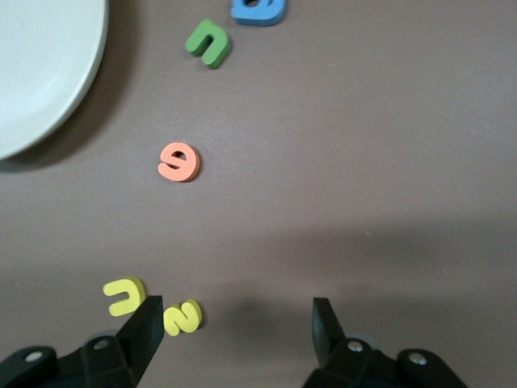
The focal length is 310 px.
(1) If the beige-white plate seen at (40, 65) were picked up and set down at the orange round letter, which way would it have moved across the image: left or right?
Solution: right
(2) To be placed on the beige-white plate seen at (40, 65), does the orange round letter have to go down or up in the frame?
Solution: up
